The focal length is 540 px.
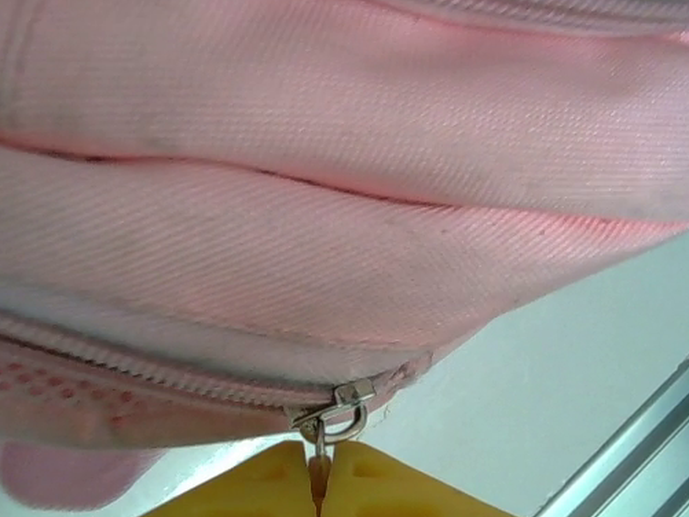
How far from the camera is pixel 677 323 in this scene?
22.1 cm

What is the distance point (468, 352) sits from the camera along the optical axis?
0.190 metres

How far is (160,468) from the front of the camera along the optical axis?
156 mm

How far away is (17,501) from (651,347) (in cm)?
22.7

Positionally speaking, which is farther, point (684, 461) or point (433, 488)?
point (684, 461)

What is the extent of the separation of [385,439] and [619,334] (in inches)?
4.00

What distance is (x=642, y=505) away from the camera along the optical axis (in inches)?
8.55

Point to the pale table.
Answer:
(641, 315)

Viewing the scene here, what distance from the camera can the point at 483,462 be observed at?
0.636 feet

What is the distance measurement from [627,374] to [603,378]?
0.012 metres

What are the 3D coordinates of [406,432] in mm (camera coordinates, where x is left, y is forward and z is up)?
(-21, 183, -59)

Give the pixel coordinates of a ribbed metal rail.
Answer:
(655, 494)

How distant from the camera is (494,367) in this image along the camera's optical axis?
0.194 meters

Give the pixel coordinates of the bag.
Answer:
(283, 219)

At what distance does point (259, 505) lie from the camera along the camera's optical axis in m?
0.070

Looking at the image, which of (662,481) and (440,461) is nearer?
(440,461)

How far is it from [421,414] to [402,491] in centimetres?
11.6

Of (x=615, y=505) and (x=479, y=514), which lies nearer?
(x=479, y=514)

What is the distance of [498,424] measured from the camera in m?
0.196

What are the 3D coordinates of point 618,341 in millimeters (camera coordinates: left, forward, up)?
(-105, 212, -32)
